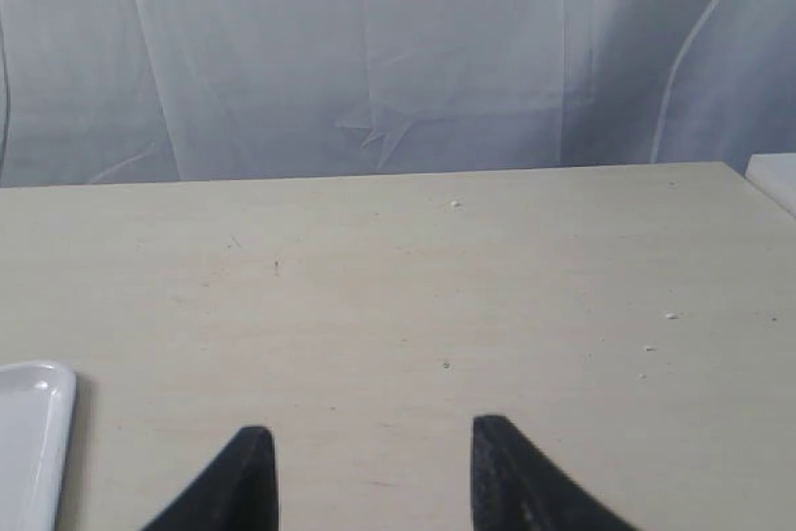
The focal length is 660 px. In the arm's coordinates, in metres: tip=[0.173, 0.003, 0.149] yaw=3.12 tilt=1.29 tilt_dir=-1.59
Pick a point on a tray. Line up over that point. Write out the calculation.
Tray: pixel (23, 442)
Going straight down, the gripper lands: below the picture
Error right in the picture ≈ -0.195 m
Error up in the picture ≈ 0.175 m
Picture right, in the arm's axes = (cos(yaw), sin(yaw)) = (cos(3.12), sin(3.12)) = (-1.000, 0.022)
Picture up, in the arm's axes = (-sin(yaw), cos(yaw)) = (-0.022, -1.000)
Move = error right * picture right + error up * picture up = -0.195 * (-1.000, 0.022) + 0.175 * (-0.022, -1.000) = (0.191, -0.179) m
Target = tip + move = (0.173, 0.003) + (0.191, -0.179) = (0.364, -0.176) m
Distance to move = sqrt(0.191^2 + (-0.179)^2) = 0.262 m
Lined up before the move (within 0.02 m)? 0.262 >= 0.02, so no
